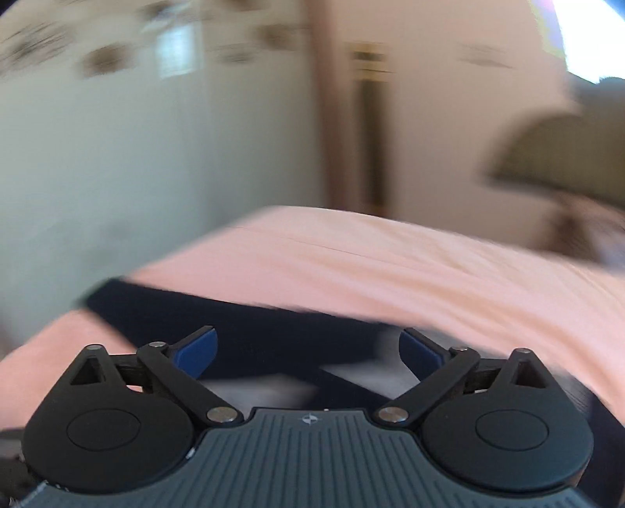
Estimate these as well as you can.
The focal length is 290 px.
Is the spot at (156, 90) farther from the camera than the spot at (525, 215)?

No

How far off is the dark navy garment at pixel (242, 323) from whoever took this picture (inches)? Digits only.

14.7

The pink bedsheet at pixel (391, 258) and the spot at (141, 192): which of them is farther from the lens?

spot at (141, 192)

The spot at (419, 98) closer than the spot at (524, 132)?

No

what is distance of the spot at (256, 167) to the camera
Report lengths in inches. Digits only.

41.0

